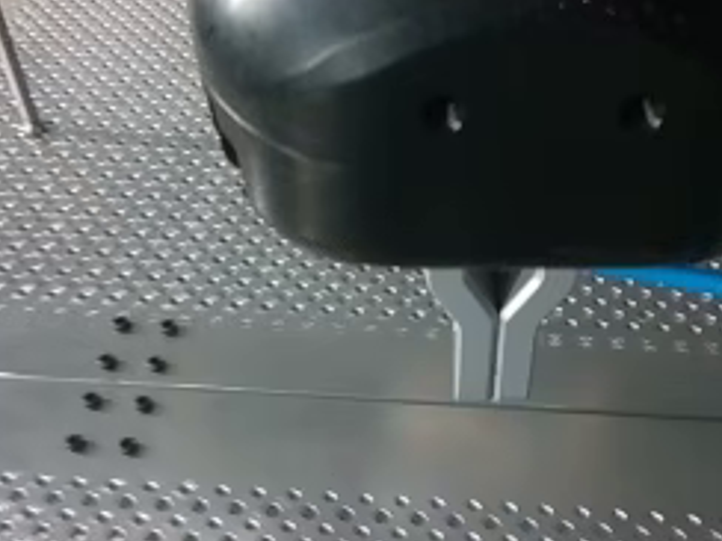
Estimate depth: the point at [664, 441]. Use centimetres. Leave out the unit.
51.1
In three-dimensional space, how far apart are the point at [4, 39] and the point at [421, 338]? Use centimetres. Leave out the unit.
37.0
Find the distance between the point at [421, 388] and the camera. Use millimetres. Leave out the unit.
544
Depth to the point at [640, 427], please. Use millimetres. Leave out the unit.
519
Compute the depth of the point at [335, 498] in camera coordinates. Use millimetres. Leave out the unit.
495
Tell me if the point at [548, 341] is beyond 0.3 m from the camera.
Yes
